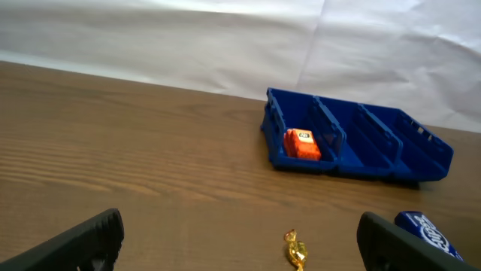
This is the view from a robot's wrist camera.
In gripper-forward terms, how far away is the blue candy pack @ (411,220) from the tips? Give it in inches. 7.1 in ahead.
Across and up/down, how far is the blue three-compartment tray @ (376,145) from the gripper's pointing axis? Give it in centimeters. You'd move 23.0 cm right and 13.2 cm down.
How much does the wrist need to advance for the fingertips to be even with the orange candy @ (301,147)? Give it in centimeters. The orange candy @ (301,147): 27.5 cm.
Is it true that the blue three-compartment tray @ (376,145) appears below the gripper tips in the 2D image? No.
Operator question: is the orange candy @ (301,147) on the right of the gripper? yes
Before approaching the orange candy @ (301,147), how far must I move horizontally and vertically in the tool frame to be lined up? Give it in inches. The sideways and vertical offset from the gripper's axis to the orange candy @ (301,147) is 3.5 in right and 4.5 in down.
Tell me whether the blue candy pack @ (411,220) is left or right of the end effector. Going by the photo, right.
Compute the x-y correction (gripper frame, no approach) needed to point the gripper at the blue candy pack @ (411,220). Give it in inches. Move the gripper 8.8 in right and 6.6 in down.
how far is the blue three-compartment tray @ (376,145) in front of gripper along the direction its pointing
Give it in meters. Close to 0.321 m.
